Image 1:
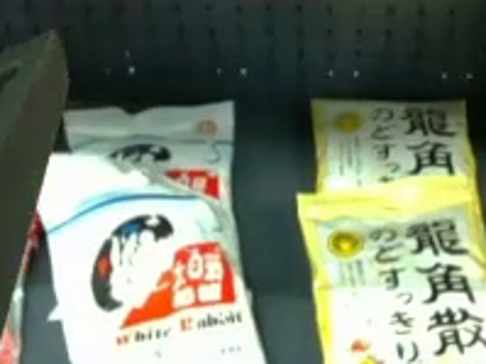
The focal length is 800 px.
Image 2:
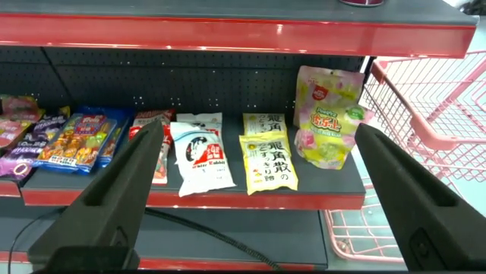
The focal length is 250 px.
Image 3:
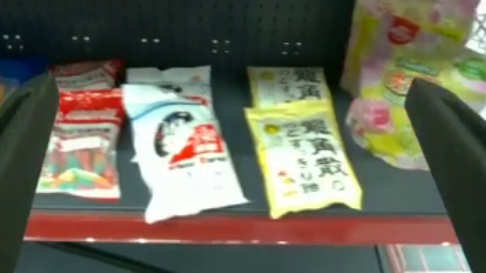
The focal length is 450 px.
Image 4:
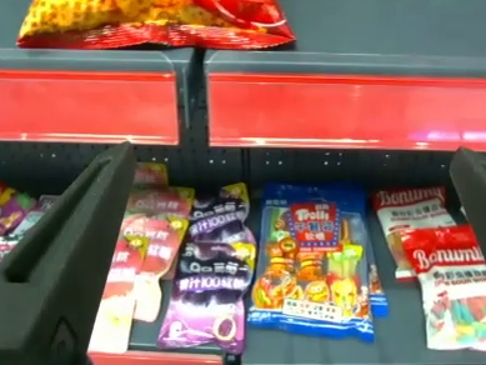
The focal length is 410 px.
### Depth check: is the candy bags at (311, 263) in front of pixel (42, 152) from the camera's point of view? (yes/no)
Yes.

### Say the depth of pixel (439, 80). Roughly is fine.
21 centimetres.

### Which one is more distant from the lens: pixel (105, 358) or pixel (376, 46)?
Pixel (105, 358).

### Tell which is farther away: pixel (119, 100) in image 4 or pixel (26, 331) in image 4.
Pixel (119, 100) in image 4.

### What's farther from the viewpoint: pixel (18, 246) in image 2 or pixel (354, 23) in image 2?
Pixel (18, 246) in image 2.

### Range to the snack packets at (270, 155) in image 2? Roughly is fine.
64 centimetres.

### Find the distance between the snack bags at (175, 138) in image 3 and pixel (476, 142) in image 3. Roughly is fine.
52 centimetres.

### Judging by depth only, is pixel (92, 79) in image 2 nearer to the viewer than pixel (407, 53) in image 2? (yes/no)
No.

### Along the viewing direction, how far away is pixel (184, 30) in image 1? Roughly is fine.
63 centimetres.

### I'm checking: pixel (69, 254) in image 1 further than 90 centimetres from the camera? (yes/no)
No.

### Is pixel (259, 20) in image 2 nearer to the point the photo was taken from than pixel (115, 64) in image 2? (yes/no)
Yes.

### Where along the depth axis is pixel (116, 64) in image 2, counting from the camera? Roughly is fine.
68 centimetres.

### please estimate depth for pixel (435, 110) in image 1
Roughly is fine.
63 centimetres.

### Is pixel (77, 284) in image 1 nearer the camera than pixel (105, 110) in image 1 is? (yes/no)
Yes.

